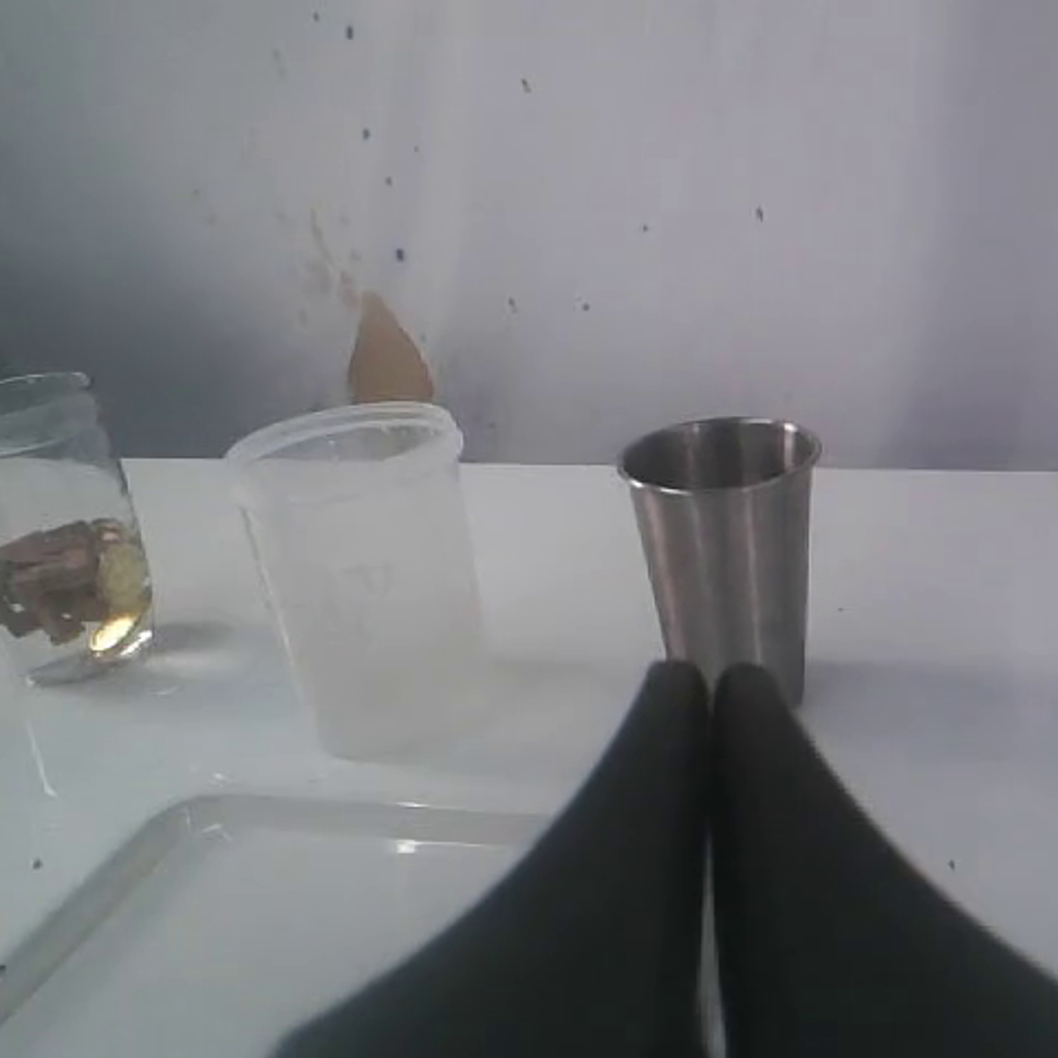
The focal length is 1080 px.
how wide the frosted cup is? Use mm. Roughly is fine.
around 88 mm
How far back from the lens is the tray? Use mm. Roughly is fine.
around 413 mm
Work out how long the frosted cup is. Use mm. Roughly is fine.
around 165 mm
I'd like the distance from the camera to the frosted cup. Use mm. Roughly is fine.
around 454 mm
